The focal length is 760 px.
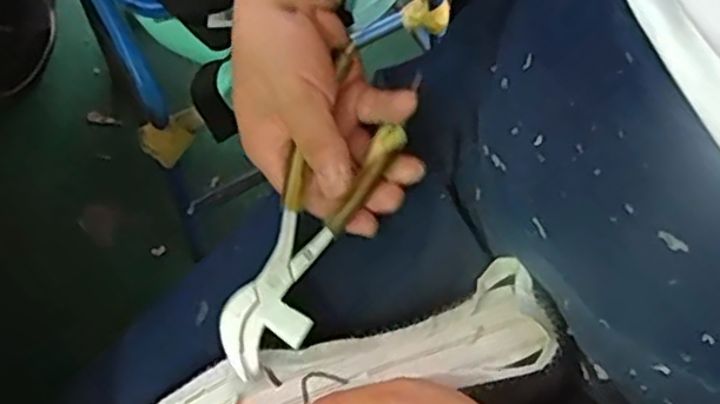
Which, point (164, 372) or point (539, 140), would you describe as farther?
point (164, 372)

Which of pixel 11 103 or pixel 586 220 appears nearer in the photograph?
pixel 586 220

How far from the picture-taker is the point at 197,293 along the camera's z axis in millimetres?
476

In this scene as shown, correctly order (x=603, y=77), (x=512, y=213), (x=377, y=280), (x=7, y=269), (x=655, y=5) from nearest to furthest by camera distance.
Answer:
(x=655, y=5) < (x=603, y=77) < (x=512, y=213) < (x=377, y=280) < (x=7, y=269)

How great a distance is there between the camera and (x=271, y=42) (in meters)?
0.403

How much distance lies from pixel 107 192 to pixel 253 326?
2.320ft

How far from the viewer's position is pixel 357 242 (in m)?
0.432

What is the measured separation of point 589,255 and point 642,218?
0.040 metres

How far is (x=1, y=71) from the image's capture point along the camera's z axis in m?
1.111

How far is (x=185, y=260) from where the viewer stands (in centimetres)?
101.6

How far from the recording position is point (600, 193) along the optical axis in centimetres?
31.3

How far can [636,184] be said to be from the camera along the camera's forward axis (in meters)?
0.297

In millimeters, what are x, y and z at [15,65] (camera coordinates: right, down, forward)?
(-508, -202, 1115)

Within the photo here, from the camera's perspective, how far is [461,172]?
1.437 feet

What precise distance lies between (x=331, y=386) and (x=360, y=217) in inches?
3.78

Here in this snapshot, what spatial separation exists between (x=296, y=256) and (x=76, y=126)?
0.777 m

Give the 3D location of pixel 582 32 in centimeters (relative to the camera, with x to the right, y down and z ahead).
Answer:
(9.3, -7.1, 31.5)

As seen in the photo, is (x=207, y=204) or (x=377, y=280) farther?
(x=207, y=204)

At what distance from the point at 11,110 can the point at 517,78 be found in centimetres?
94.9

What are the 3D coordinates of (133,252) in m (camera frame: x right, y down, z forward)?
(-0.306, 0.068, 1.021)

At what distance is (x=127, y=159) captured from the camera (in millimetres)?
1058

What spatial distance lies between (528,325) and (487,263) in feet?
0.152

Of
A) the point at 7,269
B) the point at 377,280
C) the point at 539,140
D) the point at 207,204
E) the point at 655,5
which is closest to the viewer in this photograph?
the point at 655,5
